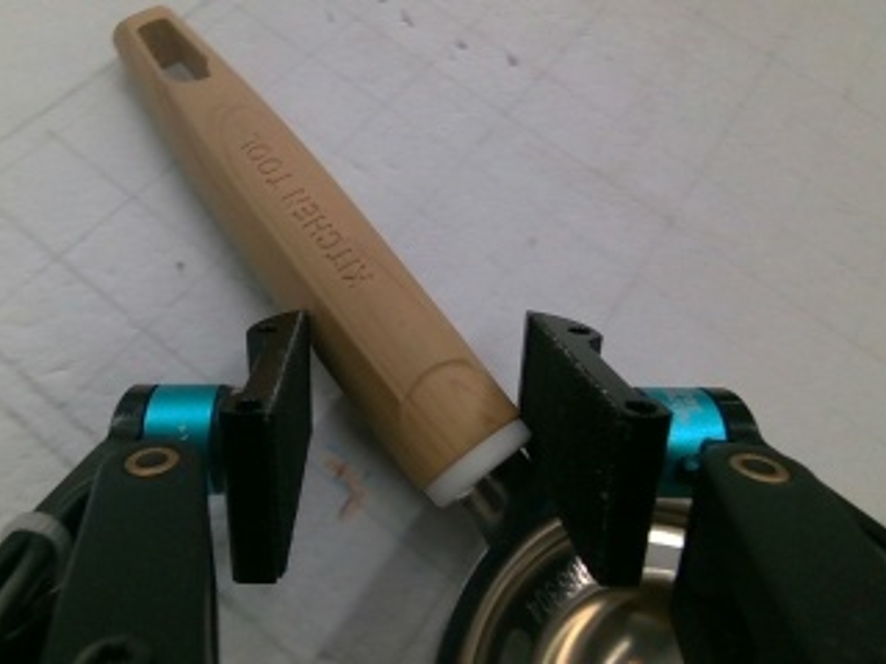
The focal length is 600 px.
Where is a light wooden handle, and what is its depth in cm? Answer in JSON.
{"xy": [397, 358], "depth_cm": 8.5}
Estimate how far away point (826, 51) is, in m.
0.18
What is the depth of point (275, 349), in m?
0.08
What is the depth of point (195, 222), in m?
0.12
